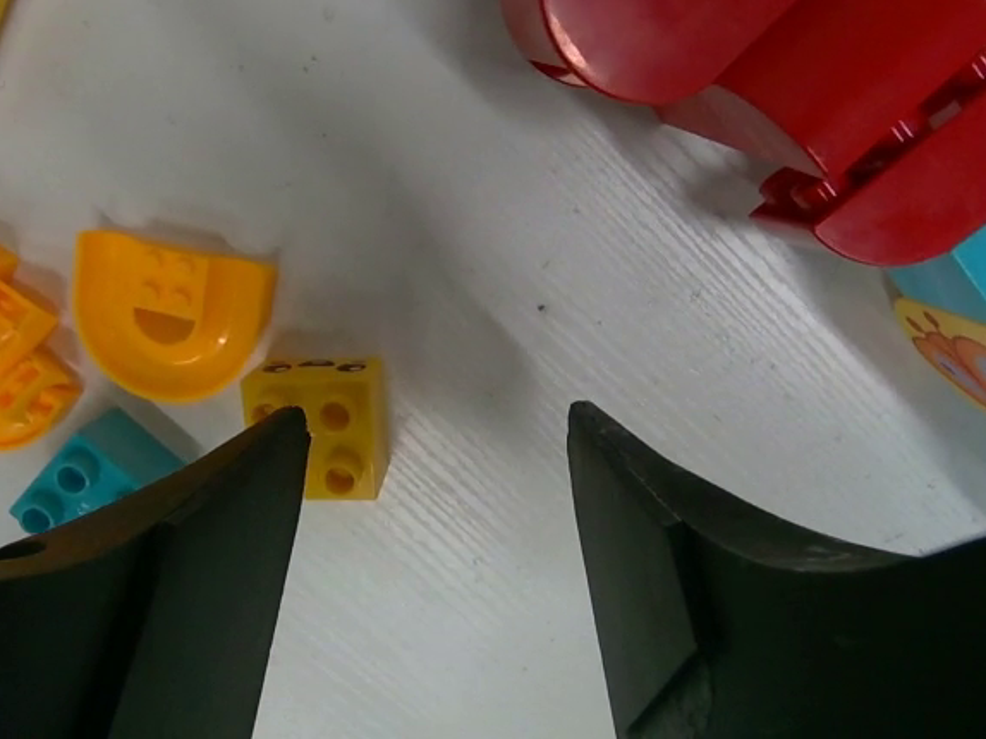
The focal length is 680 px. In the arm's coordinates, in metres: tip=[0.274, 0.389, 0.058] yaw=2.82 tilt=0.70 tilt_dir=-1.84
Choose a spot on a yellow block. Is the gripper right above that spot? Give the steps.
Yellow block: at (340, 394)
Spot straight below the gripper: (446, 385)
Offset right in the picture: about -0.023 m
Offset up in the picture: about 0.003 m
Picture right, in the arm's axes = (cos(yaw), sin(yaw)) = (cos(2.82), sin(2.82)) = (-0.949, 0.316)
Picture up, in the arm's axes = (-sin(yaw), cos(yaw)) = (-0.316, -0.949)
Move = offset right * picture right + offset up * picture up = -0.023 * (-0.949, 0.316) + 0.003 * (-0.316, -0.949) = (0.021, -0.010) m
Goal = tip + move = (0.274, 0.389) + (0.021, -0.010) = (0.295, 0.379) m
Length of the move = sqrt(0.021^2 + (-0.010)^2) = 0.023 m
Lined up (within 0.02 m)? 0.023 >= 0.02, so no
